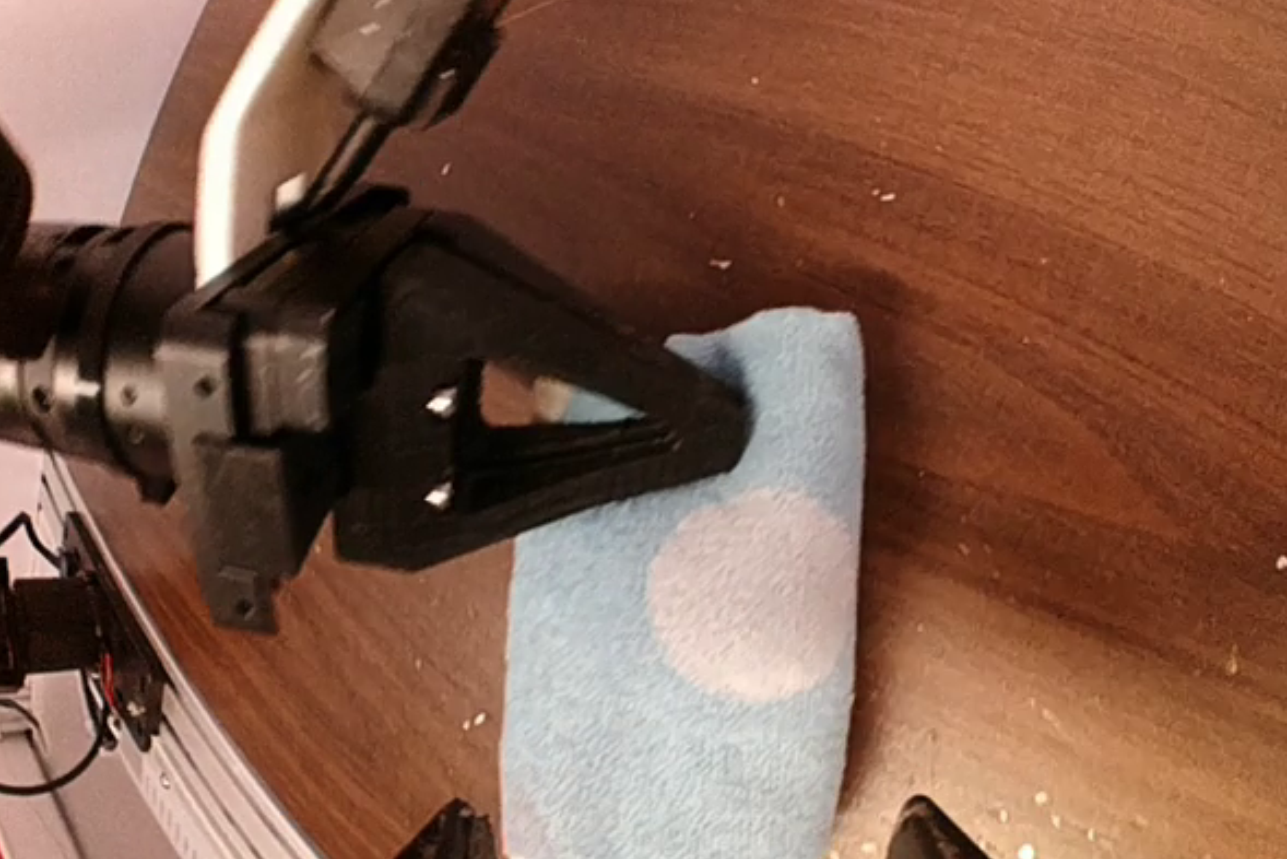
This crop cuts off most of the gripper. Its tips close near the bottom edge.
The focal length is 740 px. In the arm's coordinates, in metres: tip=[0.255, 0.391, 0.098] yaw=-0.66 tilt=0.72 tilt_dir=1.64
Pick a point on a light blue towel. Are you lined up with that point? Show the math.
Light blue towel: pixel (680, 621)
Where the gripper would land if lowered straight down: (839, 726)
Error right in the image: about -0.028 m
Error up in the image: about 0.024 m
Image right, in the arm's axes = (cos(yaw), sin(yaw)) = (cos(-0.66), sin(-0.66)) = (0.790, -0.613)
Image up, in the arm's axes = (-sin(yaw), cos(yaw)) = (0.613, 0.790)
Move = error right * image right + error up * image up = -0.028 * (0.790, -0.613) + 0.024 * (0.613, 0.790) = (-0.007, 0.036) m
Target = tip + move = (0.255, 0.391) + (-0.007, 0.036) = (0.248, 0.427) m
Distance to move = sqrt((-0.007)^2 + 0.036^2) = 0.037 m
Lined up (within 0.02 m)? 0.037 >= 0.02, so no
